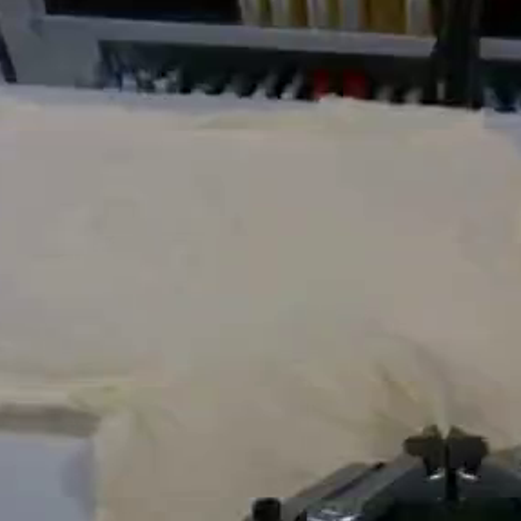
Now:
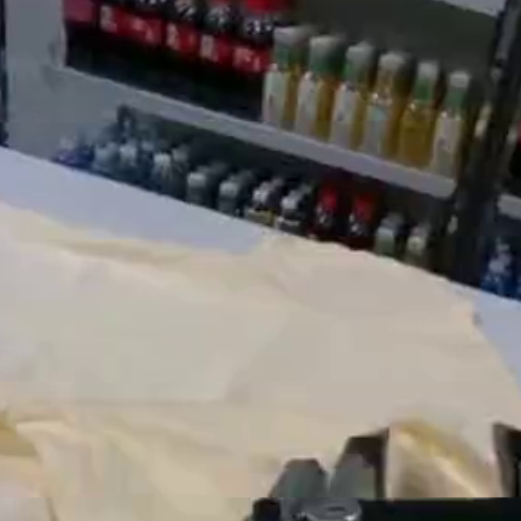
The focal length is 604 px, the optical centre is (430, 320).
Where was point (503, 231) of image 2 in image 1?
[487, 77]
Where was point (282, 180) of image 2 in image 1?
[275, 76]
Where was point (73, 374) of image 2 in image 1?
[236, 207]
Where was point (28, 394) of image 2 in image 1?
[218, 220]
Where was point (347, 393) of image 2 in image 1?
[409, 187]
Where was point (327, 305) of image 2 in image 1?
[373, 143]
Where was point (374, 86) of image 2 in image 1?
out of view
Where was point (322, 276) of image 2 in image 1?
[360, 126]
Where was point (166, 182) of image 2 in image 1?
hidden
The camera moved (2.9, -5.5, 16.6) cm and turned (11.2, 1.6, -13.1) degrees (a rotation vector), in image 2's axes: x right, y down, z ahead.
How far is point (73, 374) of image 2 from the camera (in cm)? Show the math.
In image 1: (236, 207)
Lens distortion: small
Without the rotation = (236, 207) rotated by (-11.2, -1.6, 13.1) degrees = (239, 283)
Disparity in x = 239 - 73 = 166 px
Pixels from centre = 239 - 430 = -191 px
Depth = (focal length * move right - pixels from centre * move ahead) / disparity = (604 * 2.9 - (-191) * 16.6) / 166 = (1751.6 - (-3170.6)) / 166 = 4922.2 / 166 = 29.7 cm
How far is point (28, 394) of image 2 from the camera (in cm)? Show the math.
In image 1: (218, 220)
Lens distortion: too large to triangulate
Estimated depth ≈ 27.1 cm
